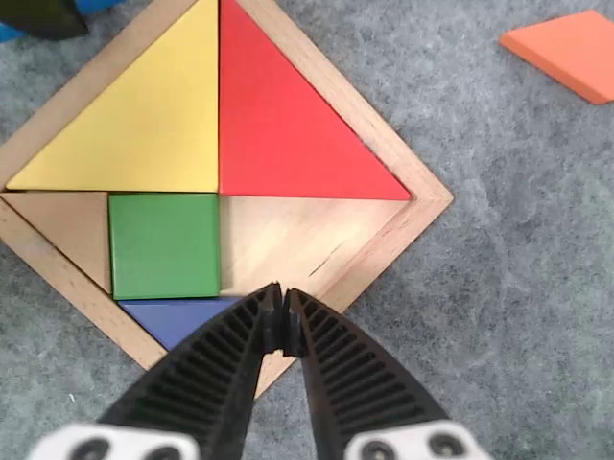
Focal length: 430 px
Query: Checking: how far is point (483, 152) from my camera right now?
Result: approx. 0.173 meters
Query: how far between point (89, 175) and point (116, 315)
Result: approx. 0.049 meters
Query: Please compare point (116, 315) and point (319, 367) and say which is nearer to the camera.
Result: point (319, 367)
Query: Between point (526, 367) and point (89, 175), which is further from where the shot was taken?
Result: point (526, 367)
